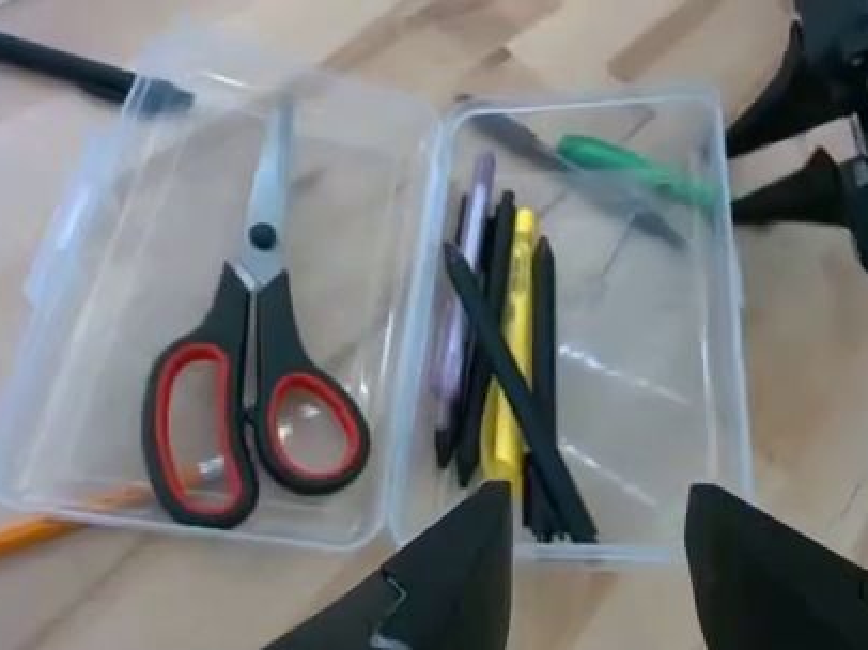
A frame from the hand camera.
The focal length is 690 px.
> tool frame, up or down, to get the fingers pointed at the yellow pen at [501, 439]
Down
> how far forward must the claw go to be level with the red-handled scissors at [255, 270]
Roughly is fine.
Approximately 18 centimeters
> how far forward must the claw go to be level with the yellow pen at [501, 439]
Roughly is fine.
Approximately 15 centimeters
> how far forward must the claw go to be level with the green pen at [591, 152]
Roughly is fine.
Approximately 30 centimeters
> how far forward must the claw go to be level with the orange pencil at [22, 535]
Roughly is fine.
Approximately 10 centimeters
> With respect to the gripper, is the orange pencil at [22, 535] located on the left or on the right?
Left
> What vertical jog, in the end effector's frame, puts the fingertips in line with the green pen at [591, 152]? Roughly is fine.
5 centimeters up
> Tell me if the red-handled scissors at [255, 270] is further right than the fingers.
No
